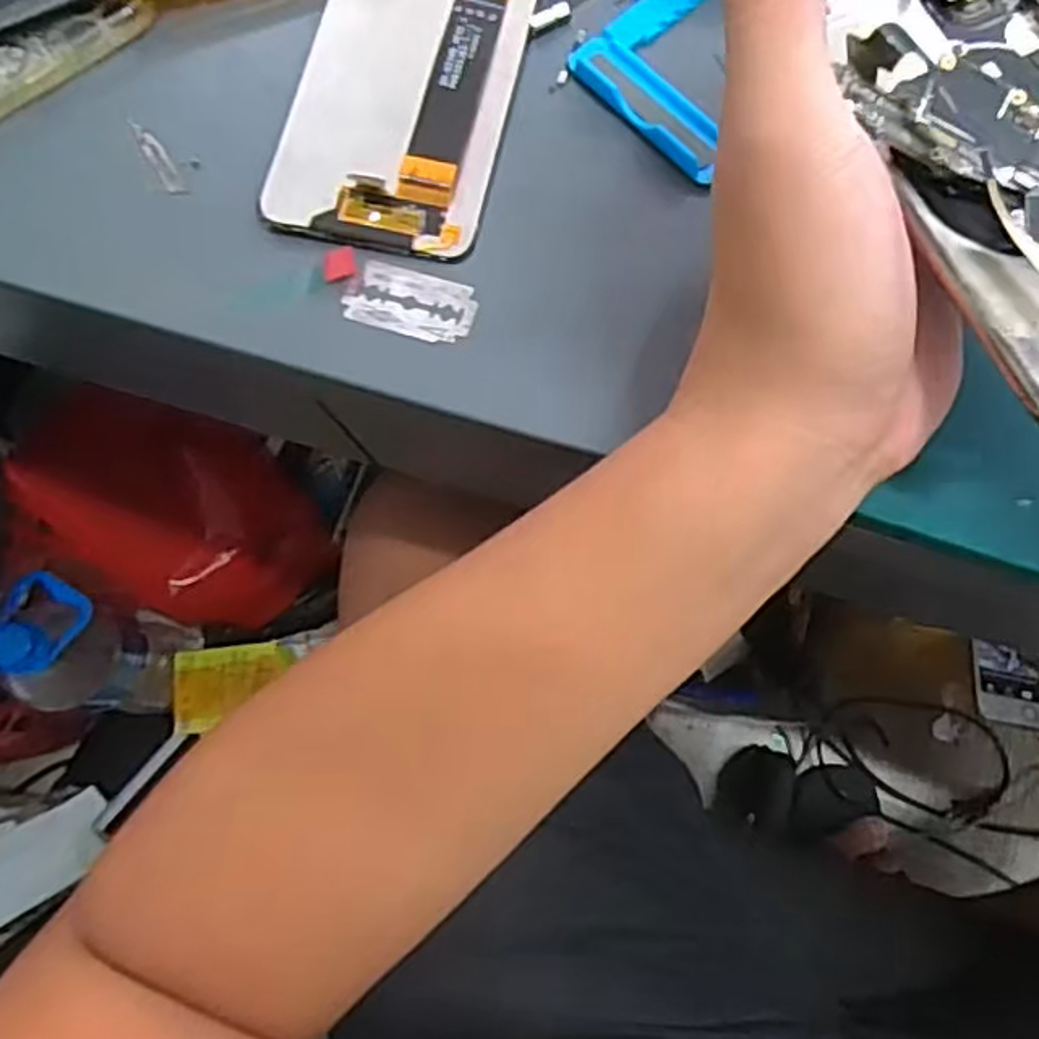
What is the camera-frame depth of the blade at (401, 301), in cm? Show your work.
Edges: (346, 287), (473, 323)
Actual span across the view ≈ 4.3 cm
Span in the image = √((473 − 346)² + (323 − 287)²) = 132 px
Focal length ≈ 930 px
Depth = focal length × actual span ÷ span in the image = 930 × 4.3 ÷ 132 = 30.3 cm
